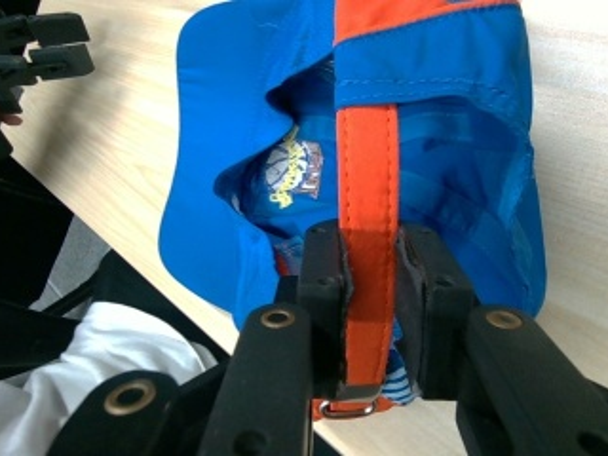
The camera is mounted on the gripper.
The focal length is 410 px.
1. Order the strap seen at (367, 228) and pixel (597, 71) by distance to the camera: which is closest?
strap seen at (367, 228)
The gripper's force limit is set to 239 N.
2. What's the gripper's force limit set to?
The gripper's force limit is set to 239 N.
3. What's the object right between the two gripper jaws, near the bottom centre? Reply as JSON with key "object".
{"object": "orange strap"}
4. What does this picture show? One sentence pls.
A black gripper closing around the orange strap of a blue cap on a light wooden table.
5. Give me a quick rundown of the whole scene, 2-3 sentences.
A blue cap with orange parts sits on a light wood-grain table, with its inside facing the camera. Black gripper jaws reach in from the bottom edge, on either side of the cap's orange strap. Part of another black device shows at the top left, and there's white fabric at the bottom left.
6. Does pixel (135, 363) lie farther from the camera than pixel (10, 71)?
yes
